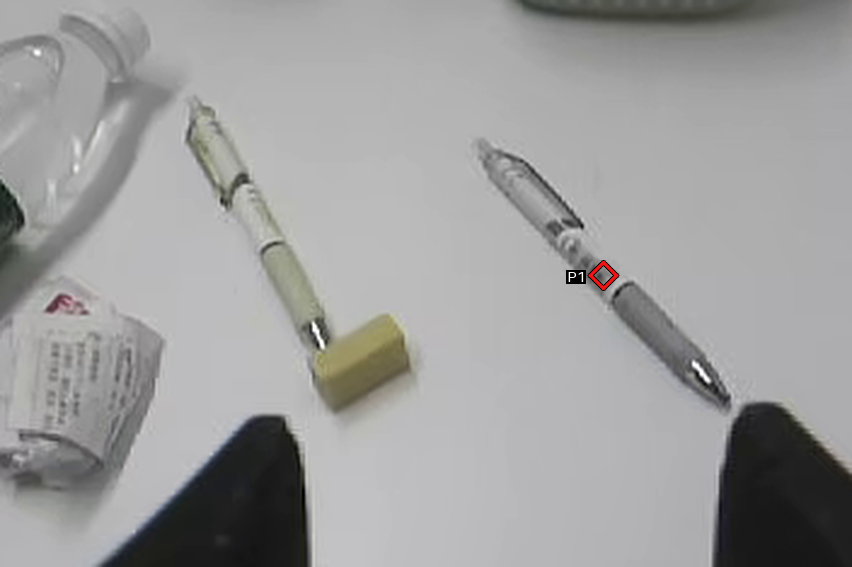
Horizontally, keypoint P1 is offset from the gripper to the right.
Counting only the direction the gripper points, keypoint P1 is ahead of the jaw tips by 279 millimetres.
